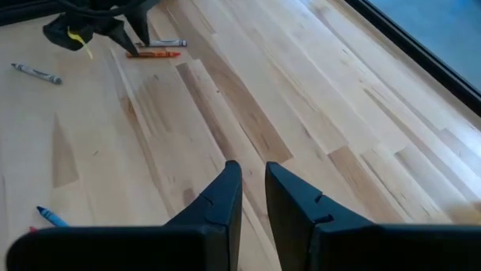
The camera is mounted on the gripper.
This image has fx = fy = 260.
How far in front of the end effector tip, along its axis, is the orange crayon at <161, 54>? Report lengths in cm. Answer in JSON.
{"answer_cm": 36.4}
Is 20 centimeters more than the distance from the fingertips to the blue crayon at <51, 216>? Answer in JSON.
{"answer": false}
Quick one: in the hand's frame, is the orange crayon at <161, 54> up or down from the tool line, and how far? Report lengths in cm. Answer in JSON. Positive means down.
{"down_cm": -2.0}
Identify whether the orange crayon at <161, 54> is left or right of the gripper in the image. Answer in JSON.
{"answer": "left"}
